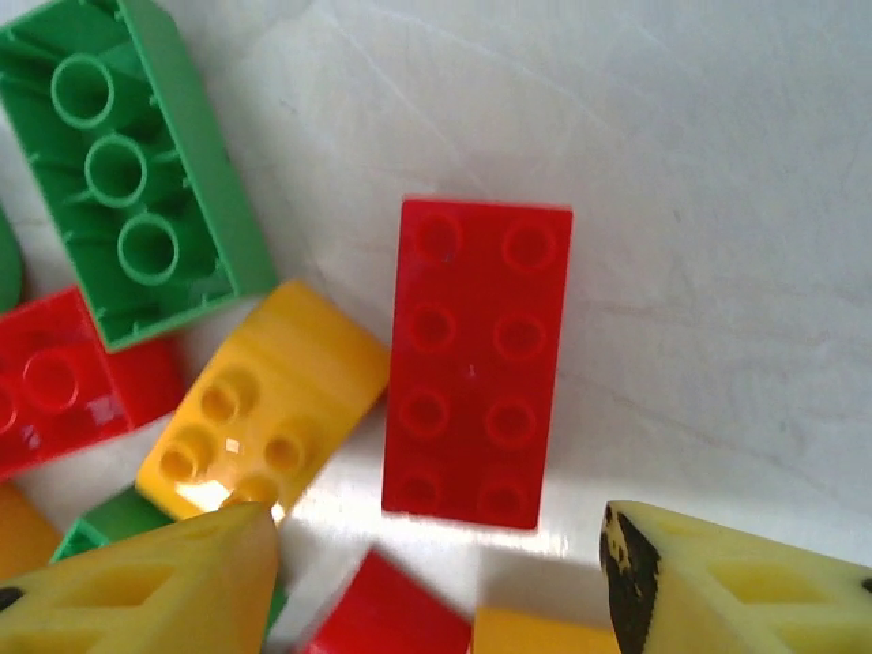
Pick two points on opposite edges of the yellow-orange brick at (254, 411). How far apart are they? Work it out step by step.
Physical size ~ 3.0 cm
Edges: (203, 371), (321, 465)
Size in pixels = sqrt((321 - 203)**2 + (465 - 371)**2) = 151 px
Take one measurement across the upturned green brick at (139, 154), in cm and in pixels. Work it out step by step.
Physical size ~ 3.6 cm
Edges: (43, 196), (215, 121)
Size in pixels = sqrt((215 - 43)**2 + (196 - 121)**2) = 188 px
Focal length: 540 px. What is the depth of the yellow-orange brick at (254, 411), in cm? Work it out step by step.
Depth = focal length * physical size / size in pixels = 540 * 3.0 / 151 = 10.7 cm
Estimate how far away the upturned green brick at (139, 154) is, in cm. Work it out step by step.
Depth = focal length * physical size / size in pixels = 540 * 3.6 / 188 = 10.3 cm
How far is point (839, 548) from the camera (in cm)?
11.6
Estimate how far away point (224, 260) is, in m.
0.100
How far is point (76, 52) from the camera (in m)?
0.110
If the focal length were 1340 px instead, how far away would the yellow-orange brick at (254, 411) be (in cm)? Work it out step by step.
Depth = focal length * physical size / size in pixels = 1340 * 3.0 / 151 = 26.6 cm
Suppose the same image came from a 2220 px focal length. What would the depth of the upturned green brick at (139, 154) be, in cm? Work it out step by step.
Depth = focal length * physical size / size in pixels = 2220 * 3.6 / 188 = 42.5 cm
